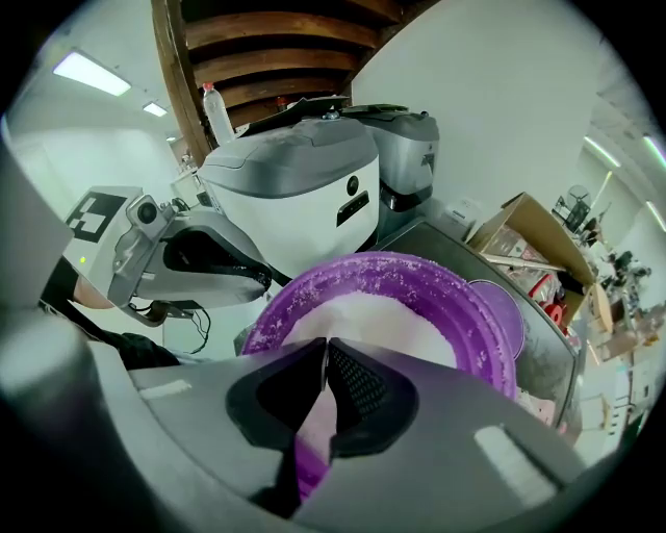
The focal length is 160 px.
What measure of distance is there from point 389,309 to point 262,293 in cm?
11.8

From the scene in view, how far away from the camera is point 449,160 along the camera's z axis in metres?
0.76

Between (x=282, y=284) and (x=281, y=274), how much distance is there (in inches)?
2.04

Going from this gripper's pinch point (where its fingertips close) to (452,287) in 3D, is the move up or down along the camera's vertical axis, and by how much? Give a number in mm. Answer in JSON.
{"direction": "up", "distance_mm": 34}

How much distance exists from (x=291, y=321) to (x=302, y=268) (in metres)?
0.34

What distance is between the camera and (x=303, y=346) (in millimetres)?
98

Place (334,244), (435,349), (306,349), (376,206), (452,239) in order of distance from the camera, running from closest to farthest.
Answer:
(306,349) → (435,349) → (452,239) → (334,244) → (376,206)

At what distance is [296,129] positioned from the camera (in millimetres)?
275

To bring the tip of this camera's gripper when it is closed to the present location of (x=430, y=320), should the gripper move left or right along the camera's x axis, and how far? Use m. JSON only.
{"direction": "right", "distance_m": 0.103}

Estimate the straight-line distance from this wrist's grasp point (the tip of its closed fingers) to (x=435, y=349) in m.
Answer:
0.12

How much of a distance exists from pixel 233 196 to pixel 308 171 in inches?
6.82

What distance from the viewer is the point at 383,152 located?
659 mm

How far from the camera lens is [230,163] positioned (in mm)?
284

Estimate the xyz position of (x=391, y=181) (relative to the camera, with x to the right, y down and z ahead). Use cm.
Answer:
(32.2, -41.7, 73.8)

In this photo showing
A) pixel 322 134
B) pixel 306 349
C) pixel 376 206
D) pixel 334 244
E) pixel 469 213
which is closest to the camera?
pixel 306 349

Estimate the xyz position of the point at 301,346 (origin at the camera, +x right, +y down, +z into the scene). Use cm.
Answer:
(-1.9, 5.7, 9.8)

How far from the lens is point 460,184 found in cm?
81.3

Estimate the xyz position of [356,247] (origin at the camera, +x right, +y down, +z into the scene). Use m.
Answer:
(0.094, -0.051, 0.557)

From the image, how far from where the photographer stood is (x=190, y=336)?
86.4 centimetres

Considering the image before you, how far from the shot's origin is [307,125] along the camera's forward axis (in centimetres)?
27.1

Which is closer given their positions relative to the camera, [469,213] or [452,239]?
[452,239]

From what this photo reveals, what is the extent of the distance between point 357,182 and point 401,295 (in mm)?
355

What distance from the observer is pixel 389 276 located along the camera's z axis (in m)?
0.13

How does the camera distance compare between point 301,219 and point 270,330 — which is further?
point 301,219

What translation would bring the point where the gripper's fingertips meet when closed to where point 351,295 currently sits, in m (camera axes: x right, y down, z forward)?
(0.027, -0.021, 0.041)

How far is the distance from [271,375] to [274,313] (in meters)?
0.05

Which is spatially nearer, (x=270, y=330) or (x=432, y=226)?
(x=270, y=330)
